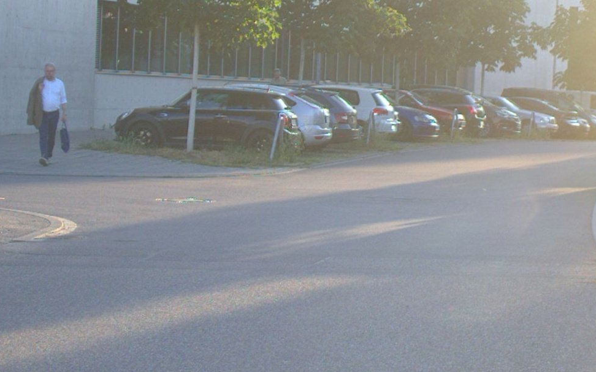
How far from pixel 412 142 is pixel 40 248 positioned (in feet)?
99.4

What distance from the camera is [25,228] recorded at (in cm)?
2394

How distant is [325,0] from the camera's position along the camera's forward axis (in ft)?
165

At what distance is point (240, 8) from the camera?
1633 inches

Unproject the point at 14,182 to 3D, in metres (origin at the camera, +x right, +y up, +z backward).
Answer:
(-4.48, 0.06, -33.31)

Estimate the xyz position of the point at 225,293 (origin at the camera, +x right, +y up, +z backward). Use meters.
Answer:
(-0.58, -0.86, -16.85)

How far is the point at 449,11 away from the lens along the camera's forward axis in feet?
198

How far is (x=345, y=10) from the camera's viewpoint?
5040 centimetres

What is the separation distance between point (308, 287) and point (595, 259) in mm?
4252

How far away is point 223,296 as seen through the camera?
1684 centimetres

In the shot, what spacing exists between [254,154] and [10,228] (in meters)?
17.9

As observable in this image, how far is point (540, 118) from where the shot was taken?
72626 millimetres

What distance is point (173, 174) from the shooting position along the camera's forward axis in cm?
3657

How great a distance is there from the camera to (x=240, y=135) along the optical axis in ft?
141

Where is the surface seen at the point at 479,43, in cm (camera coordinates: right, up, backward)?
(613, 478, -7086)
